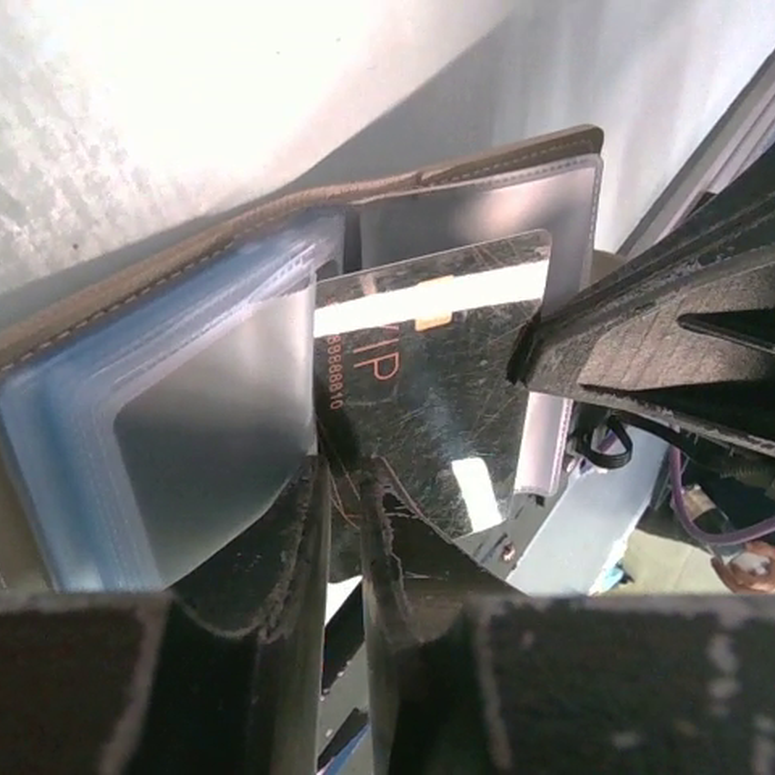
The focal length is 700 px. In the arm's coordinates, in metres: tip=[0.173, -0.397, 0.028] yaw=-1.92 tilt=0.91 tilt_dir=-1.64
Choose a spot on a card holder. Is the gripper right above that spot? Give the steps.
Card holder: at (41, 540)
Spot straight below the gripper: (280, 436)
Error right in the image ≈ -0.058 m
Error up in the image ≈ 0.024 m, ignoring height (the point only appears below the landing spot because of the viewpoint)
Image right, in the arm's axes = (cos(yaw), sin(yaw)) = (cos(-1.92), sin(-1.92)) = (-0.342, -0.940)
Image up, in the arm's axes = (-sin(yaw), cos(yaw)) = (0.940, -0.342)
Move = error right * image right + error up * image up = -0.058 * (-0.342, -0.940) + 0.024 * (0.940, -0.342) = (0.042, 0.046) m
New position = tip + move = (0.173, -0.397) + (0.042, 0.046) = (0.215, -0.351) m
Length of the move = sqrt(0.042^2 + 0.046^2) = 0.062 m
Lined up (within 0.02 m)? 0.062 >= 0.02, so no
